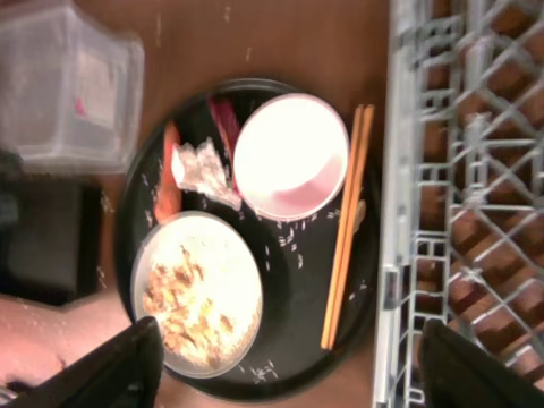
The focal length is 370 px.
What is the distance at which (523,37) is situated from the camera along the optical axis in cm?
30.2

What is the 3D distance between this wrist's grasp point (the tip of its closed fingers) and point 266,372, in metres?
0.34

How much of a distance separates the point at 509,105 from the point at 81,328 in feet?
1.97

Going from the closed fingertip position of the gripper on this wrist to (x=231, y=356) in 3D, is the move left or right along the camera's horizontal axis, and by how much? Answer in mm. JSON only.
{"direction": "left", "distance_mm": 48}

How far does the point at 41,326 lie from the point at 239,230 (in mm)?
396

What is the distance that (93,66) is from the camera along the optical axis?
0.47 m

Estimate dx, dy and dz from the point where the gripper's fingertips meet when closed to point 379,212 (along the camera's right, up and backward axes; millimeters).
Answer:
(99, 26, -253)

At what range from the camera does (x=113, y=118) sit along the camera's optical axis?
503mm

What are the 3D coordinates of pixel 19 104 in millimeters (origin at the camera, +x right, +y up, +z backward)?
(-410, 162, -609)

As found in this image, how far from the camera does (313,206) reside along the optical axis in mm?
365

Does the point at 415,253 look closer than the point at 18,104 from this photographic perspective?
Yes

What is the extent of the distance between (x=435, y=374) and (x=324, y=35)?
0.40 meters

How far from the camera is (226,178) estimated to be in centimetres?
44.0

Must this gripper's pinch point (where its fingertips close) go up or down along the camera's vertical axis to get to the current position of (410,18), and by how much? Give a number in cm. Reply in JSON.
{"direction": "up", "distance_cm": 17.5}

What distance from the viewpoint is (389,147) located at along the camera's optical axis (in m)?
0.26

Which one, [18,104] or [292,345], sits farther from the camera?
[18,104]

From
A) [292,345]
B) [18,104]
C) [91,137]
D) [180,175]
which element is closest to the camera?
[292,345]

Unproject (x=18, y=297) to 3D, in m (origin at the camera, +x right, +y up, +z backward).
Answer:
(-0.402, -0.149, -0.595)

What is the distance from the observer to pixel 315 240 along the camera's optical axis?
1.269 ft

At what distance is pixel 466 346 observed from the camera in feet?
0.25

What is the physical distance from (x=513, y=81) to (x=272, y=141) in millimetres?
230

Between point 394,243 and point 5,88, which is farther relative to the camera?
point 5,88

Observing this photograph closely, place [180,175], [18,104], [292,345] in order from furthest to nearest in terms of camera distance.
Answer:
1. [18,104]
2. [180,175]
3. [292,345]

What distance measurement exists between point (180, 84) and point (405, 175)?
34.0 cm

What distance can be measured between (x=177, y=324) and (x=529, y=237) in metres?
0.38

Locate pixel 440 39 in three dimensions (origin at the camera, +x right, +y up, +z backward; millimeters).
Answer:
(157, 154, -334)

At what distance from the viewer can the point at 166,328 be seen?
0.46m
